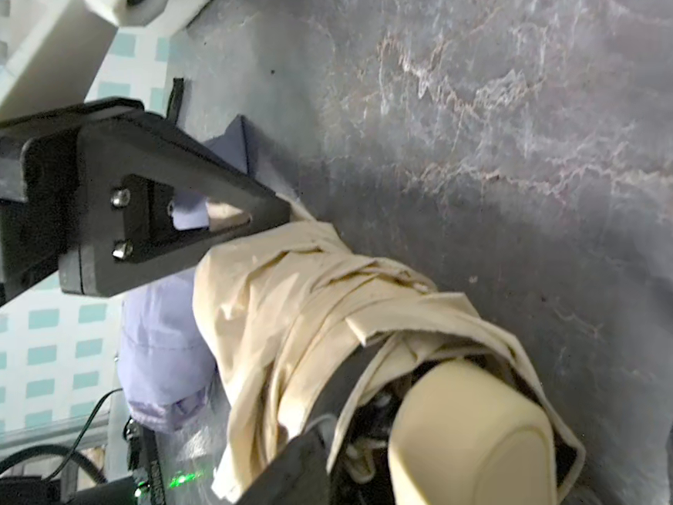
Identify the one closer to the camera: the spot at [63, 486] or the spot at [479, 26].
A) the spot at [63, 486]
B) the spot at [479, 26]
B
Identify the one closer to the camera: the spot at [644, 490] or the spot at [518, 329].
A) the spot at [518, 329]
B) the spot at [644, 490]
B
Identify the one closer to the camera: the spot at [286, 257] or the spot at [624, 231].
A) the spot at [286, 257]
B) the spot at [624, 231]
B
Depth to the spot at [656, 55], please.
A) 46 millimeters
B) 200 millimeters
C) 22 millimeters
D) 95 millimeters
D
